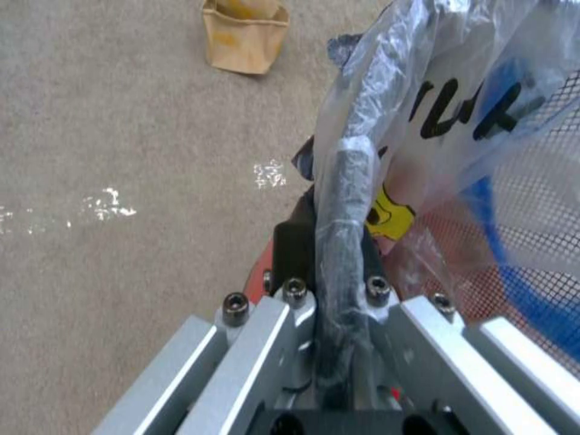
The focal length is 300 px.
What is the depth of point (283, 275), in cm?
10.6
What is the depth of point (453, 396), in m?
0.07
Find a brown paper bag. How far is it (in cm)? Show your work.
Location: (242, 46)
Edge pixels: (206, 34), (282, 41)
Size in the image = √((282 − 206)² + (41 − 34)²) = 76 px
Actual size ≈ 14.4 cm
Depth = focal length × actual size ÷ size in the image = 300 × 14.4 ÷ 76 = 56.8 cm
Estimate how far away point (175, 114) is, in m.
0.53
